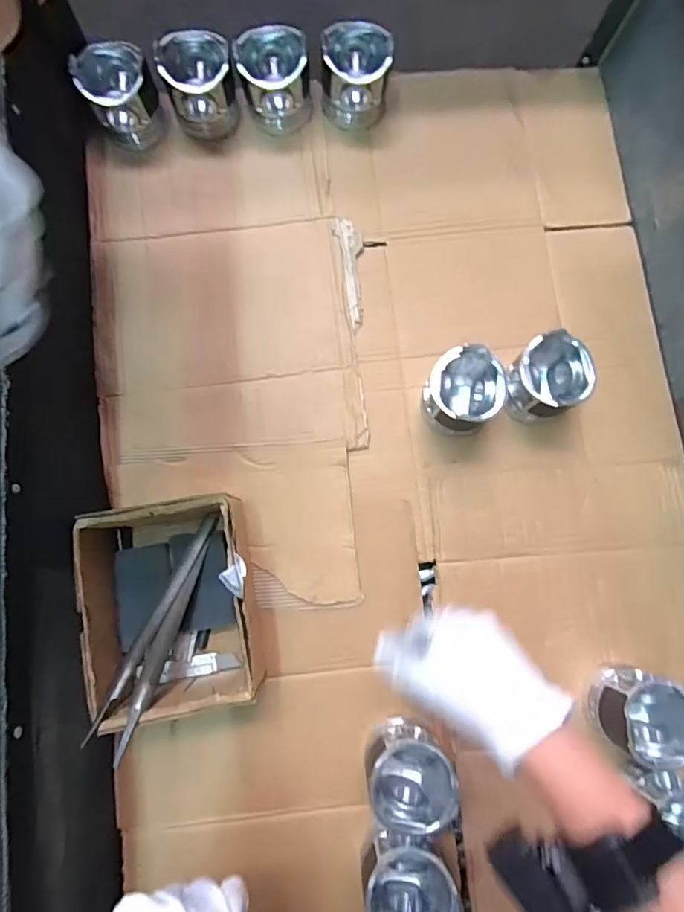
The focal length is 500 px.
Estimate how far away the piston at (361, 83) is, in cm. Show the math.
Edge pixels: (357, 20), (357, 131)
Real size ≈ 13.9 cm
Size in pixels = 131 - 20 = 111 px
Distance from the camera = focal length * real size / size in pixels = 500 * 13.9 / 111 = 62.6 cm
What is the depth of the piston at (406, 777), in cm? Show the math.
Edge pixels: (407, 719), (407, 834)
Real size ≈ 11.7 cm
Size in pixels = 834 - 719 = 115 px
Distance from the camera = focal length * real size / size in pixels = 500 * 11.7 / 115 = 50.9 cm
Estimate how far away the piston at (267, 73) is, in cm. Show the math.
Edge pixels: (274, 24), (274, 135)
Real size ≈ 13.8 cm
Size in pixels = 135 - 24 = 111 px
Distance from the camera = focal length * real size / size in pixels = 500 * 13.8 / 111 = 62.2 cm
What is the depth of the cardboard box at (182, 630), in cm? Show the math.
Edge pixels: (119, 511), (119, 762)
Real size ≈ 26.0 cm
Size in pixels = 762 - 511 = 251 px
Distance from the camera = focal length * real size / size in pixels = 500 * 26.0 / 251 = 51.8 cm
